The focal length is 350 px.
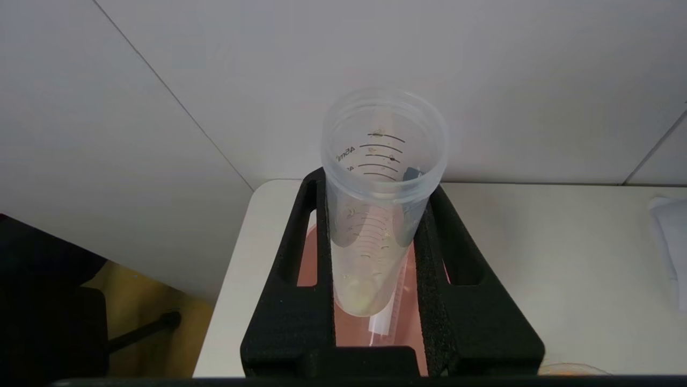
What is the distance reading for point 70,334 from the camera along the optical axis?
800mm

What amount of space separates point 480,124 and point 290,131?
0.171 meters

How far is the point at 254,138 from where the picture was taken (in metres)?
0.351

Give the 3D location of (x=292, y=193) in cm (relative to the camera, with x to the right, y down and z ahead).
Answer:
(-5.5, 0.3, 40.6)

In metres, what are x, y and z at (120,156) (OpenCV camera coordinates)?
(-0.250, -0.039, 0.391)

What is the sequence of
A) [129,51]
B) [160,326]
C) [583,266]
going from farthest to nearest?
[160,326], [583,266], [129,51]

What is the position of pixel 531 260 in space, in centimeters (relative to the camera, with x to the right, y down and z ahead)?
(17.1, 6.3, 30.8)

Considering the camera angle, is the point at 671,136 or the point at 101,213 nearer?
the point at 671,136

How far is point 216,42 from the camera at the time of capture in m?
0.255

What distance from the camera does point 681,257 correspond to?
0.908 feet

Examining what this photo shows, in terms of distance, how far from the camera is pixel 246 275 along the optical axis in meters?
0.368

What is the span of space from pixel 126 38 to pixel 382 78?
0.193 metres

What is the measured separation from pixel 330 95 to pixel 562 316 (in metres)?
0.263

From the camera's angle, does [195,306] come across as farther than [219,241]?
Yes

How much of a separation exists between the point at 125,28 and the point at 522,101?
0.298 m

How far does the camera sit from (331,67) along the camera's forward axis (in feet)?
0.859

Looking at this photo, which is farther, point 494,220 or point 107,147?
point 107,147

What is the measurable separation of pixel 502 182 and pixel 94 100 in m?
0.400

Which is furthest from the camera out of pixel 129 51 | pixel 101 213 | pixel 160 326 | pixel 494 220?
pixel 160 326

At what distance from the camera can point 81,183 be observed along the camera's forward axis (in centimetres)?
44.3

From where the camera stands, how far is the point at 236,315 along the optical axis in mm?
348

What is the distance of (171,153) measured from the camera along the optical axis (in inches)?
15.15

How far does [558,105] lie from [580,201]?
11.6 centimetres
